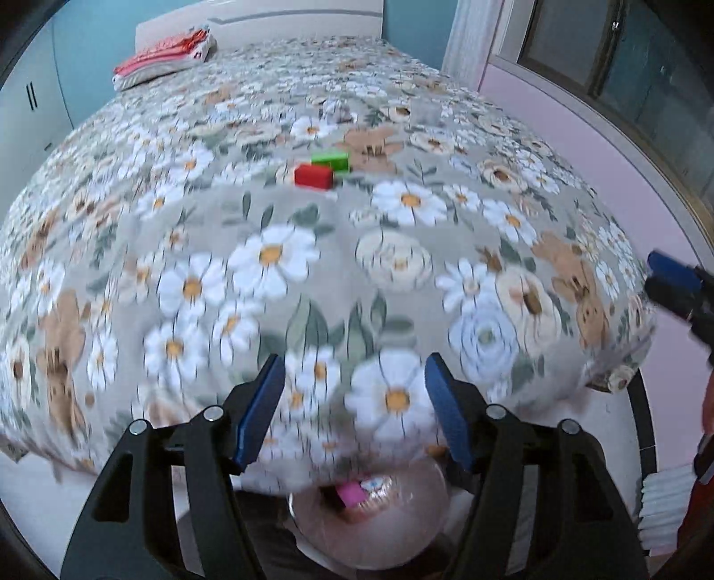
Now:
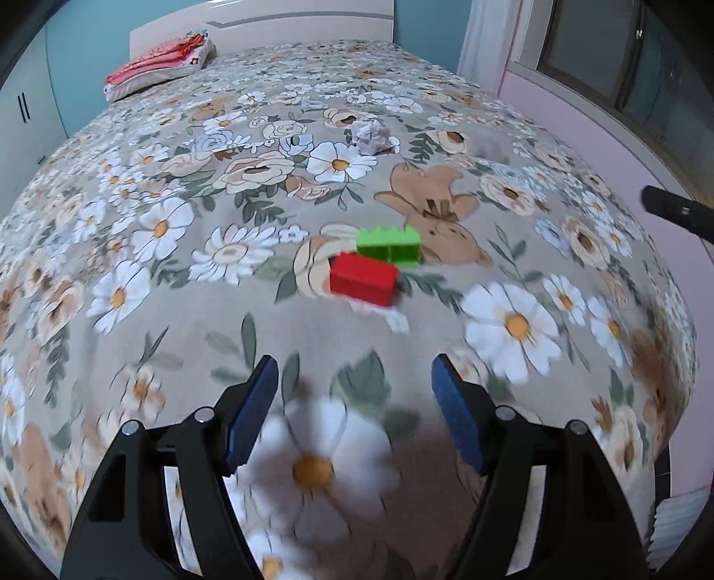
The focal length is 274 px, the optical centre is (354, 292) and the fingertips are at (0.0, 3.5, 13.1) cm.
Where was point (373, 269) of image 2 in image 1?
[319, 171]
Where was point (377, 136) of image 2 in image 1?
[339, 110]
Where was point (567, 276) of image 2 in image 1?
[469, 187]
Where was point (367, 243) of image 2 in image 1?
[317, 159]
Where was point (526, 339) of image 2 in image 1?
[416, 207]
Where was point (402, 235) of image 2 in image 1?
[339, 155]
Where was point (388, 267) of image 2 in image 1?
[327, 168]
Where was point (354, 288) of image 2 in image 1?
[307, 179]
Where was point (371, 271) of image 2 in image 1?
[318, 172]
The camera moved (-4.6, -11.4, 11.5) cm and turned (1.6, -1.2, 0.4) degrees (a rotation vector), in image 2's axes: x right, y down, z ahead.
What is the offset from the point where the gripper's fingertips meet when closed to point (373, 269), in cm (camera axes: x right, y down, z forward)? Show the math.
Match in image 1: (319, 171)
Lens distortion: too large to triangulate
Depth by eye ≈ 16.9 cm
Right of the camera = (x − centre x) × depth ÷ focal length = (373 − 354) × 16.9 ÷ 274 = 1.2 cm
Down from the camera = (y − centre y) × depth ÷ focal length = (269 − 292) × 16.9 ÷ 274 = -1.4 cm
From the fingertips = (right, down, depth) − fingertips = (1.2, -1.4, 16.9) − (0.0, 3.5, 13.1) = (1.2, -4.9, 3.8) cm
Between the fingers? no
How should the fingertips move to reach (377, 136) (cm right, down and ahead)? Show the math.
Match in image 1: (339, 110)
Lens distortion: too large to triangulate
Depth by eye ≈ 28.5 cm
Right of the camera ≈ 2.8 cm
Down from the camera ≈ -18.4 cm
From the fingertips = (right, down, depth) − fingertips = (2.8, -18.4, 28.5) − (0.0, 3.5, 13.1) = (2.8, -21.9, 15.4) cm
Between the fingers? no
